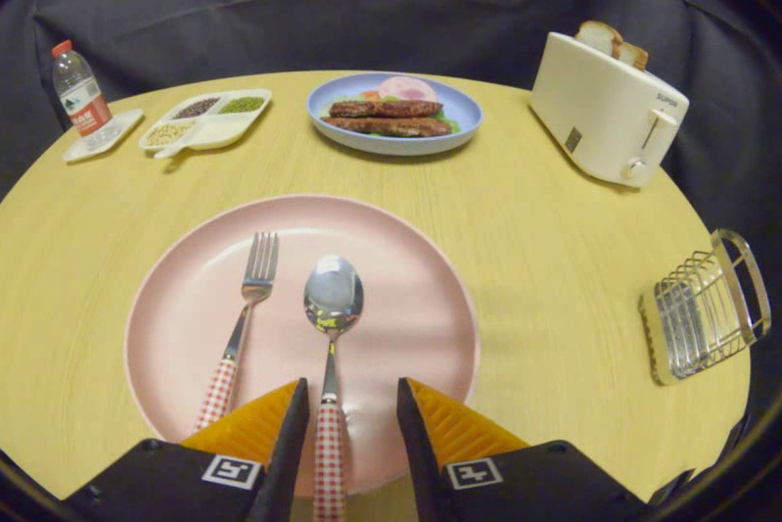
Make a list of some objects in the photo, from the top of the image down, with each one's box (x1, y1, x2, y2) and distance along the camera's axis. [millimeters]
1. blue plate: [306, 72, 483, 156], 361 mm
2. white small tray: [139, 88, 271, 158], 314 mm
3. grilled sausage: [329, 100, 442, 119], 299 mm
4. grilled sausage: [322, 117, 452, 137], 285 mm
5. pink plate: [124, 196, 480, 493], 183 mm
6. silver fork: [194, 232, 279, 430], 195 mm

